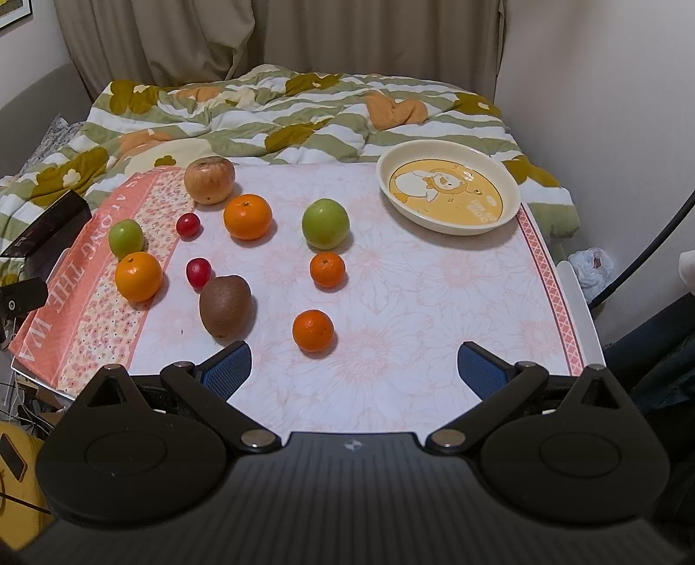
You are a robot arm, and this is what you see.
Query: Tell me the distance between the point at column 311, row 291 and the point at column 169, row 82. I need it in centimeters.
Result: 149.4
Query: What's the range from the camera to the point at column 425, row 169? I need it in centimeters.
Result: 45.9
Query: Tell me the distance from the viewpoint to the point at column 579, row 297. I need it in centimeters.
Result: 28.4
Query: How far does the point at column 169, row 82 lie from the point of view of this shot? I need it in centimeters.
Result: 117.4
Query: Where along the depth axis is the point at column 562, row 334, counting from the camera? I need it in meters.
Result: 0.282
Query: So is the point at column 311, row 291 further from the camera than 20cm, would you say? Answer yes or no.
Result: Yes
